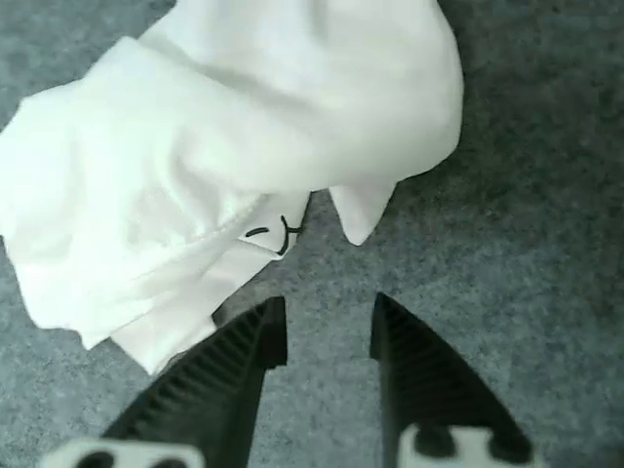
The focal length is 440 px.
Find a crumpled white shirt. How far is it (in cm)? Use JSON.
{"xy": [225, 136], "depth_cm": 14.9}
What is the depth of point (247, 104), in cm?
14.9
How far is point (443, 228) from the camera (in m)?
0.190
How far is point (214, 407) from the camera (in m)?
0.087
